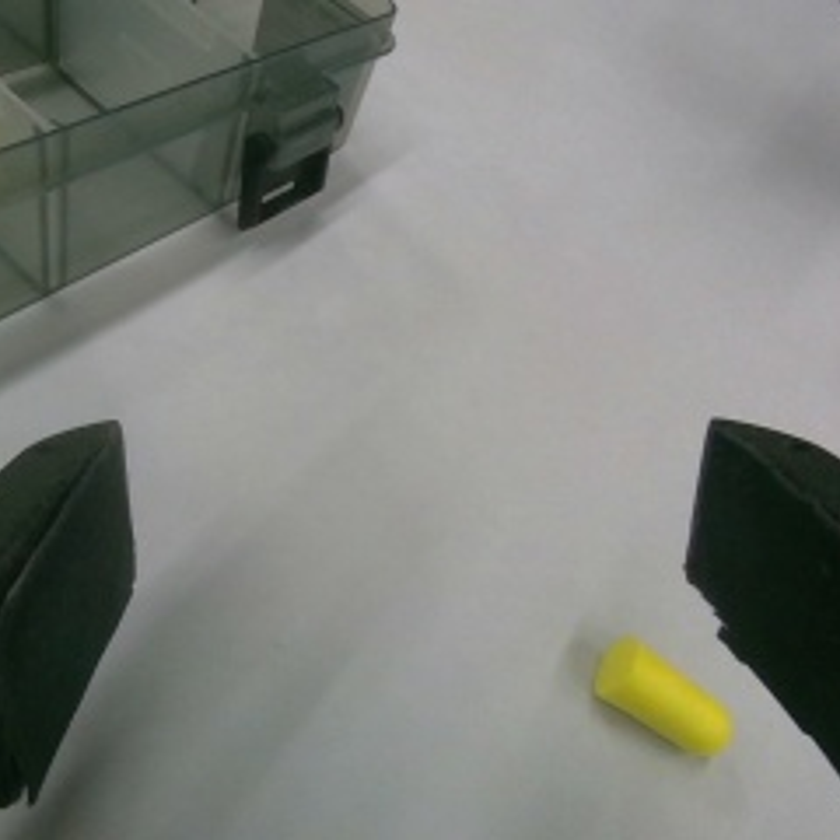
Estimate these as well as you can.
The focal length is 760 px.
Depth to the earplug, please. Give it in mm.
Roughly 134 mm.
Set the gripper width for the earplug: how wide is it (mm)?
Roughly 12 mm.
